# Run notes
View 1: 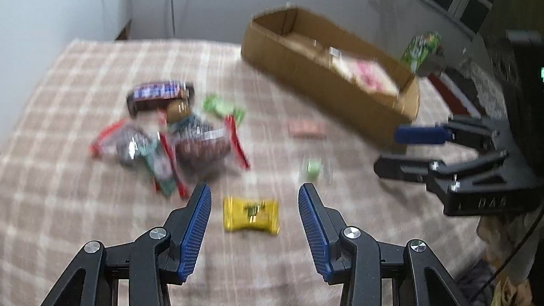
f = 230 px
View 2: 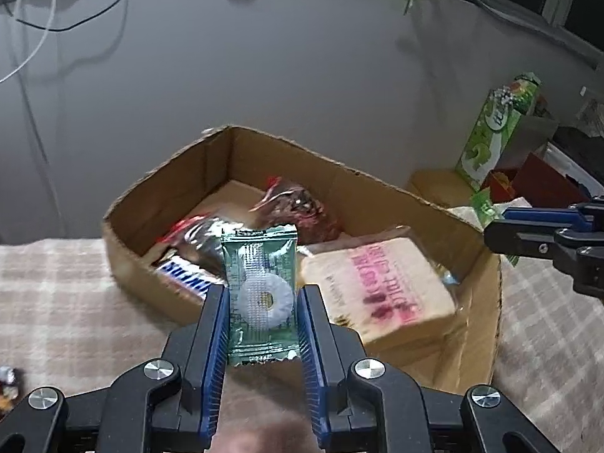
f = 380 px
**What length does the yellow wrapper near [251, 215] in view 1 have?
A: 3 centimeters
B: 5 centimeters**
B

